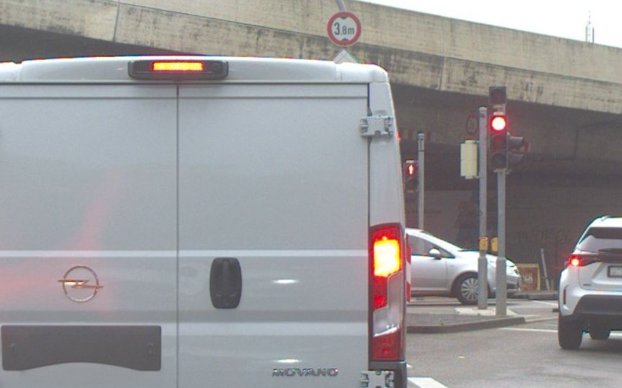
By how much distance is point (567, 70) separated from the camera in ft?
204

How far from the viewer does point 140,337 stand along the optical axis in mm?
10735

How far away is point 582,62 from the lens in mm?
62621

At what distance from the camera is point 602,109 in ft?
217

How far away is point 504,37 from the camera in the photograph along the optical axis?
197ft

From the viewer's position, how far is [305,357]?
1081 centimetres

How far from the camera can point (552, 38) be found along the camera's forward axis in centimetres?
6171
